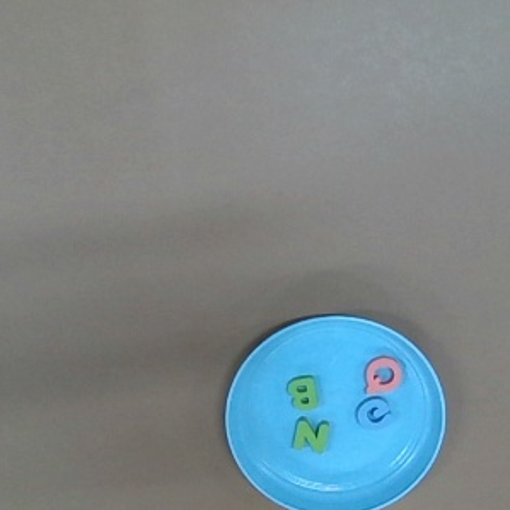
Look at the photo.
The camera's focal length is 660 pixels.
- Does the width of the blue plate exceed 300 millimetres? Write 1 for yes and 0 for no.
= 0
